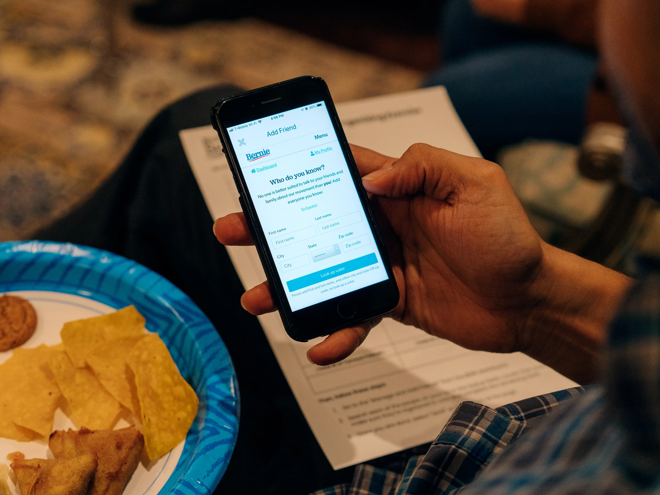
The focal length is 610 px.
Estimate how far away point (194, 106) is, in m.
0.48
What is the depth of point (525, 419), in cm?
31.4
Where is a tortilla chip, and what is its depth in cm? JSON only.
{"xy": [162, 396], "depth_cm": 33.0}
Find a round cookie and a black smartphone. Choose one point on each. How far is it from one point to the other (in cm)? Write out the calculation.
Round cookie: at (3, 323), depth ≈ 35.8 cm
Black smartphone: at (306, 207), depth ≈ 36.6 cm
Offset in the image plane ≈ 19.0 cm
Depth offset = 36.6 - 35.8 = 0.8 cm
Distance = sqrt(offset in the image plane^2 + depth offset^2) = sqrt(19.0^2 + 0.8^2) = 19.0 cm
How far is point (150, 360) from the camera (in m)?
0.34
